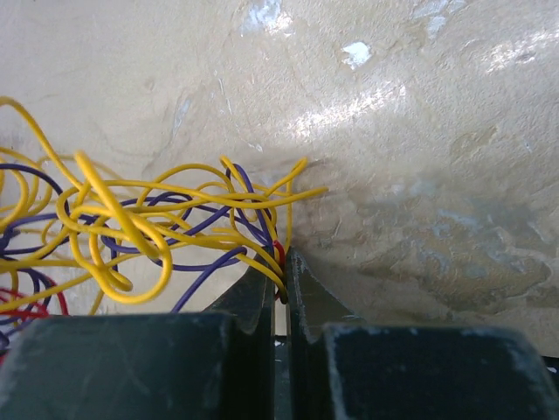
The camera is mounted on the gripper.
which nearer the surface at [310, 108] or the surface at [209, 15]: the surface at [310, 108]
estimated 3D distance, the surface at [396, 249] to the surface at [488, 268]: 1.2 in
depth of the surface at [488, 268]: 4.2 in
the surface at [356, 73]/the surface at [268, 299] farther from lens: the surface at [356, 73]
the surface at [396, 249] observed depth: 4.9 in
